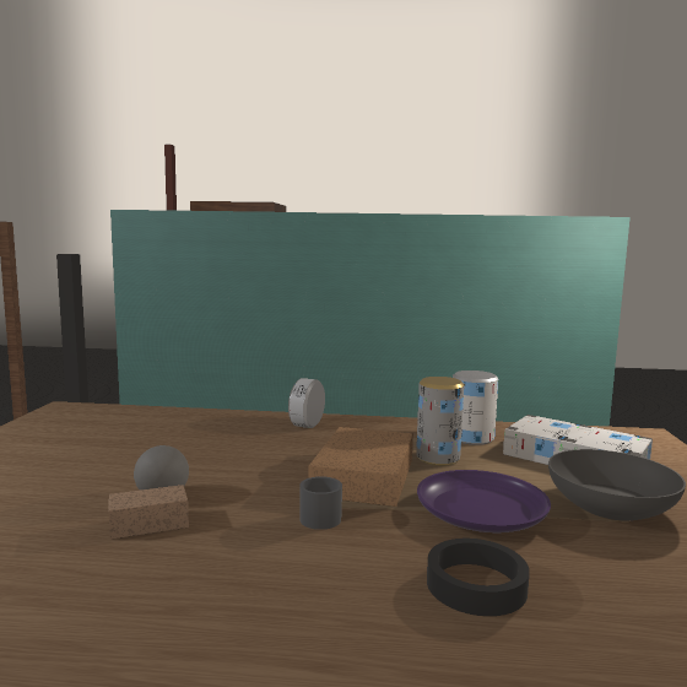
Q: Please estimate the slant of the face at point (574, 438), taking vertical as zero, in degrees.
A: 88 degrees.
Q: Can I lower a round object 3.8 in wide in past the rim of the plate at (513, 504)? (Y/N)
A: Y.
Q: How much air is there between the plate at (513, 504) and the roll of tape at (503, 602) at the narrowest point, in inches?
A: 1.5 in.
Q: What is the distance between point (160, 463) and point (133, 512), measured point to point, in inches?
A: 3.2 in.
